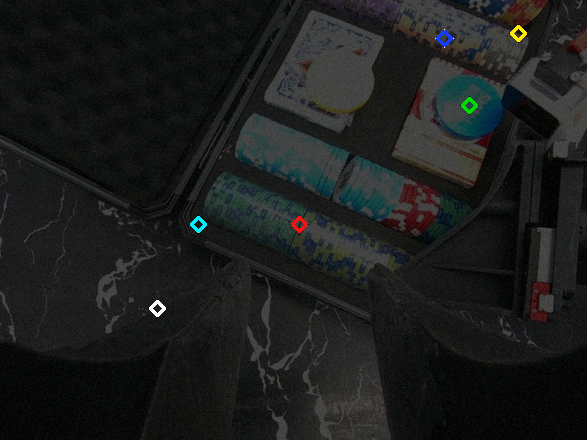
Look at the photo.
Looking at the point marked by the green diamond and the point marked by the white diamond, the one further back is the point marked by the white diamond.
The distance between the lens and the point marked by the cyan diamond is 0.29 meters.
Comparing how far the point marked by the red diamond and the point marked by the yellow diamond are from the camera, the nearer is the point marked by the red diamond.
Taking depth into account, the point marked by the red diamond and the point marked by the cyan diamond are 0.08 meters apart.
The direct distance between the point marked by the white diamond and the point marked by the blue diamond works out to 0.32 meters.
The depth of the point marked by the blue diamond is 0.31 meters.
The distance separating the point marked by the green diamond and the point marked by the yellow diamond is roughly 0.10 meters.
